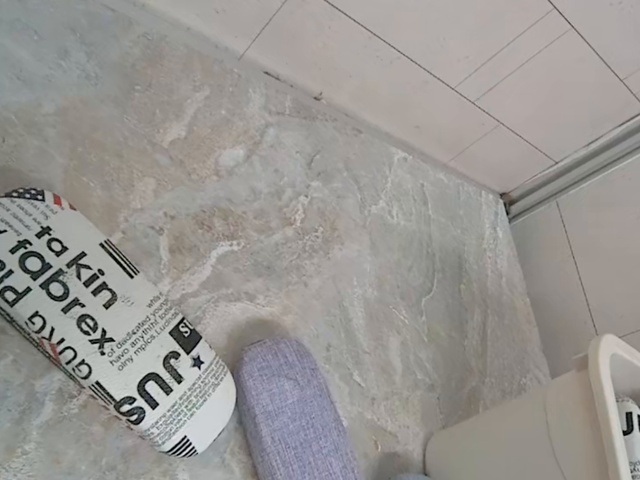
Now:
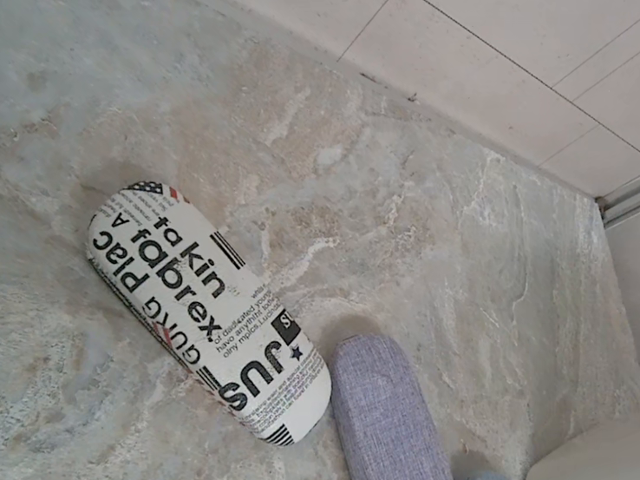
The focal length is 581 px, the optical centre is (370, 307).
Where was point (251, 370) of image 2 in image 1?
[149, 382]
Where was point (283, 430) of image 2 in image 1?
[185, 441]
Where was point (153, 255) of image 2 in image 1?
[35, 267]
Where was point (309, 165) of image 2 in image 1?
[210, 166]
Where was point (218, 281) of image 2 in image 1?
[109, 292]
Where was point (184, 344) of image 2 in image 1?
[73, 358]
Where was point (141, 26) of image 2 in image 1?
[19, 20]
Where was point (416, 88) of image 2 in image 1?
[322, 88]
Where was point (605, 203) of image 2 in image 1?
[510, 199]
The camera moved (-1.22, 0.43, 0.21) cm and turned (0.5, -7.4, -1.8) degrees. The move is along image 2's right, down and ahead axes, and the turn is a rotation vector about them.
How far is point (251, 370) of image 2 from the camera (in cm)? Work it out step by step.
Same point in image 1: (149, 382)
Lens distortion: small
With the camera's turn undone = (149, 382) rotated by (-0.5, 7.4, 1.8) degrees = (229, 379)
Parallax in x = 229 - 251 = -22 px
Pixels from centre = 229 - 370 = -141 px
Depth = (focal length * move right - pixels from centre * move ahead) / parallax = (581 * (-1.22) - (-141) * 0.21) / (-22) = (-708.82 - (-29.61)) / (-22) = -679.21 / (-22) = 30.9 cm
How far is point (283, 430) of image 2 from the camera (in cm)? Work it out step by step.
Same point in image 1: (185, 441)
Lens distortion: small, but non-square pixels can throw off triangulation
Depth ~ 32.0 cm
